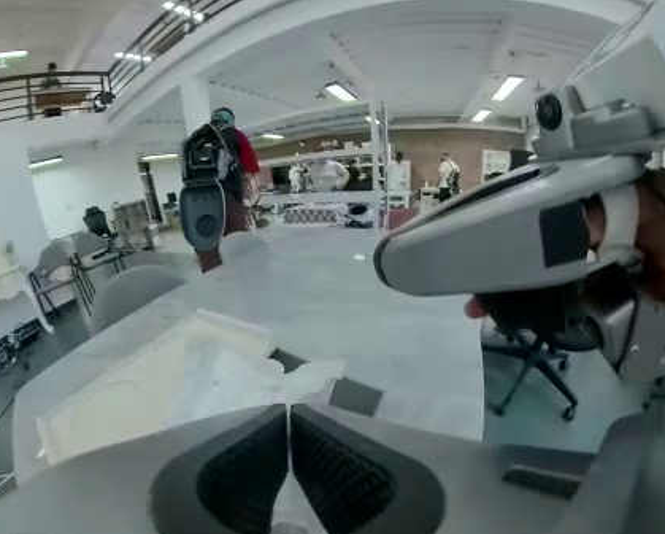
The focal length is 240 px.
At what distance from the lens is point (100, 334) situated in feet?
1.166

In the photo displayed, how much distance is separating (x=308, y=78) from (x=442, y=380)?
4.703 metres

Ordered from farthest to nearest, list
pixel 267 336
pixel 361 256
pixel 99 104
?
pixel 99 104 → pixel 361 256 → pixel 267 336

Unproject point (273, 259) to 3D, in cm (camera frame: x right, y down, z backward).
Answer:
(-18.0, -2.4, -72.6)

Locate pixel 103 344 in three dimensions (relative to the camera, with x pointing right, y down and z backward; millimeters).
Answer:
(-452, 149, -330)

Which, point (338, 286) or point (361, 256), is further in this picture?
point (361, 256)

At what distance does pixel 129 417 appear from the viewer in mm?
139

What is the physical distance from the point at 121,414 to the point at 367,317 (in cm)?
38.2

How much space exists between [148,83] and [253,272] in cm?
375.7

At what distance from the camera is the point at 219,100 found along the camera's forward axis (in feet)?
12.008

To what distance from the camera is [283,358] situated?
9.83 inches

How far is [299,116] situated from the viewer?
87.43 inches

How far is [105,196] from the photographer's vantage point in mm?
3691

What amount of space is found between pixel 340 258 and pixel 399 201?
5147 mm

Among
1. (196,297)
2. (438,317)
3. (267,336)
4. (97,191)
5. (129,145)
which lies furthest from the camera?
(129,145)

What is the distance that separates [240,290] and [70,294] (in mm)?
3130

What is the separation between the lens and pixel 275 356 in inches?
9.93

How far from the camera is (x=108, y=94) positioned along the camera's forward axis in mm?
2814

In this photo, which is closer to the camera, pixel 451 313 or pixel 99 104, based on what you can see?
pixel 451 313

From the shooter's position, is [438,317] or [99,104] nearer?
[438,317]

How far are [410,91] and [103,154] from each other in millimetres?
6498

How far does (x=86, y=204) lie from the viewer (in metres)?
3.309

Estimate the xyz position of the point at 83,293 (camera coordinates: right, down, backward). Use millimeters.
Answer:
(-2603, 220, -1697)
